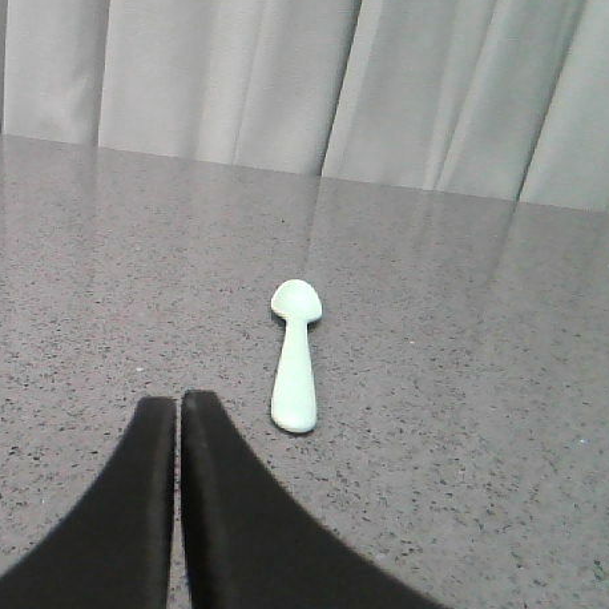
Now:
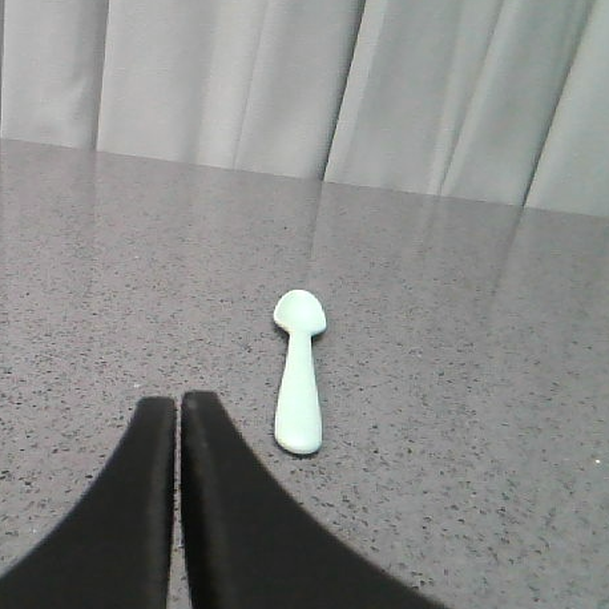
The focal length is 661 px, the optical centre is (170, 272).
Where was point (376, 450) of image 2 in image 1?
[369, 429]
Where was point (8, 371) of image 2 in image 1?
[16, 355]
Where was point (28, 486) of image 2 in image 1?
[37, 460]
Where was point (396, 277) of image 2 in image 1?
[391, 268]
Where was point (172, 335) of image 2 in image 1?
[173, 323]
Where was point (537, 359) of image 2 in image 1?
[527, 346]
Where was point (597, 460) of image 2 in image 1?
[582, 440]
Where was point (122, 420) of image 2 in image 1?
[126, 402]
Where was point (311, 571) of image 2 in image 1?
on the gripper
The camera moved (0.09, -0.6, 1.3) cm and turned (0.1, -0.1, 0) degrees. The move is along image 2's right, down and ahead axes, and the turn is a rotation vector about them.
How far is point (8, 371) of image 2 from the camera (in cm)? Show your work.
Same point in image 1: (16, 355)
Lens distortion: small
Corrected for the turn = (16, 355) rotated by (-0.1, 0.1, 0) degrees = (17, 356)
Parallax in y = 356 - 371 = -15 px
Pixels from centre = 356 - 272 = 84 px
Depth = (focal length * move down - pixels from centre * move ahead) / parallax = (661 * (-0.6) - 84 * 1.3) / (-15) = (-396.6 - 109.2) / (-15) = -505.8 / (-15) = 33.7 cm
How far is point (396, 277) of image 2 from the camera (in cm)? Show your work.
Same point in image 1: (391, 268)
Lens distortion: small
Corrected for the turn = (391, 268) rotated by (-0.1, 0.1, 0) degrees = (392, 269)
Parallax in y = 269 - 277 = -8 px, too small to triangulate
Depth: about 52.1 cm
